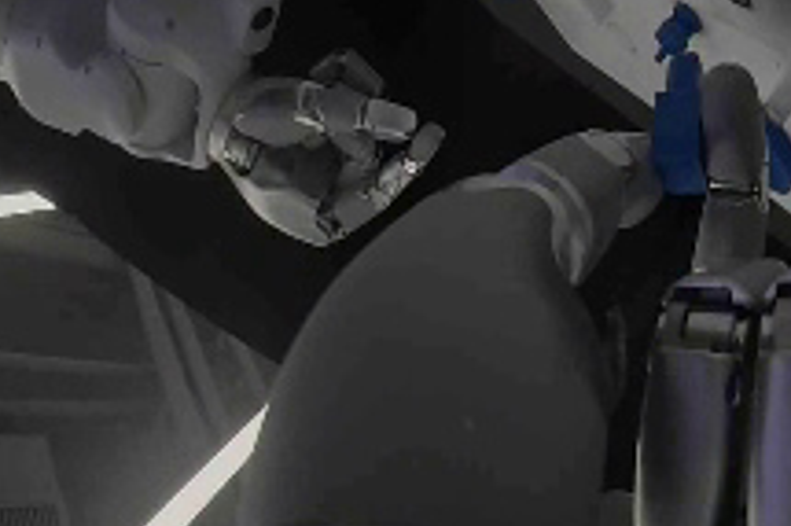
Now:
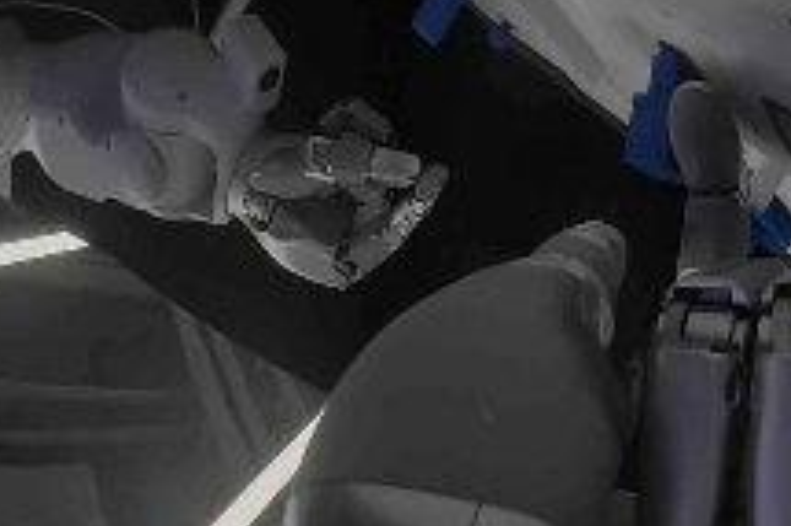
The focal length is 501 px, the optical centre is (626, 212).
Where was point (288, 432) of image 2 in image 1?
[247, 411]
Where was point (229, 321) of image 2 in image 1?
[193, 290]
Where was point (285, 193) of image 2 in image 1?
[269, 138]
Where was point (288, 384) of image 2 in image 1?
[250, 361]
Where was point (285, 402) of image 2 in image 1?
[244, 381]
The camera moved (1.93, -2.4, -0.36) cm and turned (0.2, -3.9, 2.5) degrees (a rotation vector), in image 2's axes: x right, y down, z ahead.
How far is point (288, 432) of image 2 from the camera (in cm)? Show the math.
In image 1: (247, 411)
Lens distortion: too large to triangulate
Depth by eye ≈ 227.0 cm
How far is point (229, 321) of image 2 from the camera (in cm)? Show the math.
In image 1: (193, 290)
Lens distortion: too large to triangulate
Depth by eye ≈ 119.5 cm
